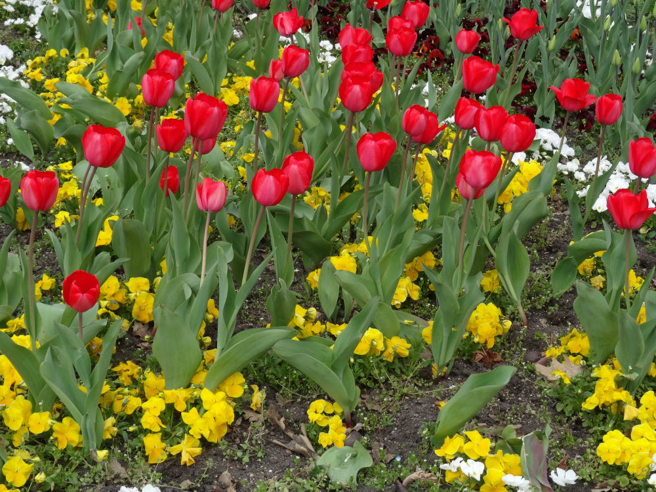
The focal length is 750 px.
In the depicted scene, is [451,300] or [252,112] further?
[252,112]

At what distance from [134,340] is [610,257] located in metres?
1.63

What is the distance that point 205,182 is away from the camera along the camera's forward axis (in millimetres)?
2102

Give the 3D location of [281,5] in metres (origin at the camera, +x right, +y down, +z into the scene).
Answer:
(-0.28, -1.43, 4.47)

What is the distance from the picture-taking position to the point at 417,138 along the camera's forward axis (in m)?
2.47

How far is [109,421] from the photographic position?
209 centimetres

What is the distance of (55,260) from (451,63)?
9.09 feet

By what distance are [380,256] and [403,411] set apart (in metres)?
0.57

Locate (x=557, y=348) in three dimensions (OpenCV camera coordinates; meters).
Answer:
(0.77, 0.34, 2.51)

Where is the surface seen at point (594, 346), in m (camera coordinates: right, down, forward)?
(0.86, 0.33, 2.43)

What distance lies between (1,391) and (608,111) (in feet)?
7.19

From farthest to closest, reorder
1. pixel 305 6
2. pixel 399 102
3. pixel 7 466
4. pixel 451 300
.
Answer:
1. pixel 305 6
2. pixel 399 102
3. pixel 451 300
4. pixel 7 466

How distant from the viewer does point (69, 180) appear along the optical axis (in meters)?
3.23

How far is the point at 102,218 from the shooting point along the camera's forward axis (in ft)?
8.07

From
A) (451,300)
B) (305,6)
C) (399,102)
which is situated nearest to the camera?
(451,300)

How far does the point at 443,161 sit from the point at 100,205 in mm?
1641

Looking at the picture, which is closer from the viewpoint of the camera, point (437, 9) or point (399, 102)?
point (399, 102)

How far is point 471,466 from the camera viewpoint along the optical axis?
1977mm

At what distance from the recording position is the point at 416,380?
8.13 feet

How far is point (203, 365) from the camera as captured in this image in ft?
7.63

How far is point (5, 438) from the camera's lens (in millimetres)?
2053

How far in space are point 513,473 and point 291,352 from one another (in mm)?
692

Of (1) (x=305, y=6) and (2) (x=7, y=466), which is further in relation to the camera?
(1) (x=305, y=6)
